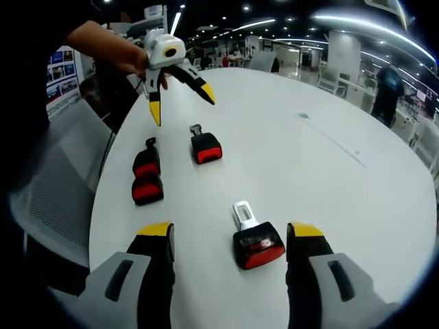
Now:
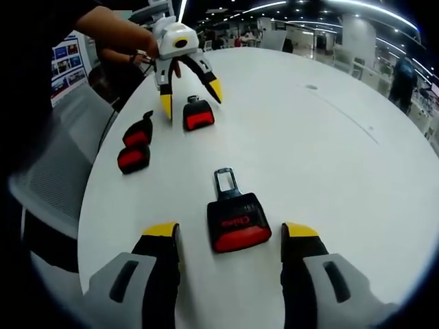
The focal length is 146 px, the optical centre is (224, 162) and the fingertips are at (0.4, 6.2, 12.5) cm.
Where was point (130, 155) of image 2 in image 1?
[145, 189]
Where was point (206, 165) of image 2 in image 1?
[221, 199]
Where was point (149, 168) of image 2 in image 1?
[164, 199]
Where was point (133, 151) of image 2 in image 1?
[147, 184]
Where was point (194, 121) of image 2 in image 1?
[203, 155]
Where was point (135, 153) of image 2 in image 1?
[150, 187]
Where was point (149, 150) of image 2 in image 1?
[161, 181]
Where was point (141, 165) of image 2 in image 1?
[156, 198]
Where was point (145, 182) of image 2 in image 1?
[162, 214]
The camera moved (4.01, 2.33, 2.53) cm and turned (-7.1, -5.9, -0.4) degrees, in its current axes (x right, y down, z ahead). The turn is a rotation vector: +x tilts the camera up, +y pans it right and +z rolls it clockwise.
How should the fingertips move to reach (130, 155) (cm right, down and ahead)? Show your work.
In image 1: (145, 189)
Lens distortion: too large to triangulate
Estimated depth ≈ 18.0 cm
Right of the camera ≈ -13.6 cm
Down from the camera ≈ -1.0 cm
From the fingertips = (right, down, depth) − fingertips = (-13.6, -1.0, 18.0) − (0.4, 6.2, 12.5) = (-14.0, -7.2, 5.5) cm
Between the fingers? no
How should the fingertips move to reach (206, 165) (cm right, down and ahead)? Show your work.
In image 1: (221, 199)
Lens distortion: small
With the camera's turn undone = (221, 199) rotated by (7.1, 5.9, 0.4) degrees = (236, 180)
Parallax in x = 236 − 206 = 30 px
Pixels from centre = 236 − 224 = 12 px
Depth = (focal length × move right − pixels from centre × move ahead) ÷ parallax = (146 × 4.01 − 12 × 2.53) ÷ 30 = (585.46 − 30.36) ÷ 30 = 555.1 ÷ 30 = 18.5 cm
Right of the camera = (x − centre x) × depth ÷ focal length = (206 − 224) × 18.5 ÷ 146 = -2.3 cm
Down from the camera = (y − centre y) × depth ÷ focal length = (165 − 162) × 18.5 ÷ 146 = 0.4 cm
From the fingertips = (right, down, depth) − fingertips = (-2.3, 0.4, 18.5) − (0.4, 6.2, 12.5) = (-2.7, -5.8, 6.0) cm
Between the fingers? no
